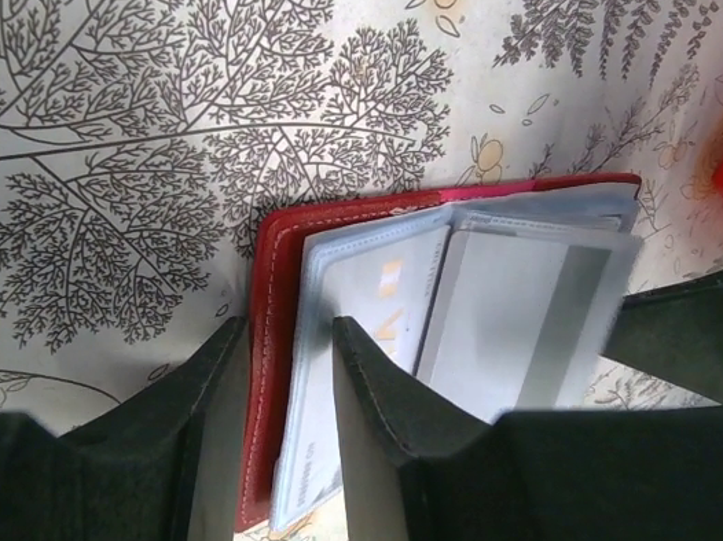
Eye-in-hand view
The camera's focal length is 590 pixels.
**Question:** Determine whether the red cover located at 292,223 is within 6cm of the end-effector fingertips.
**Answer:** yes

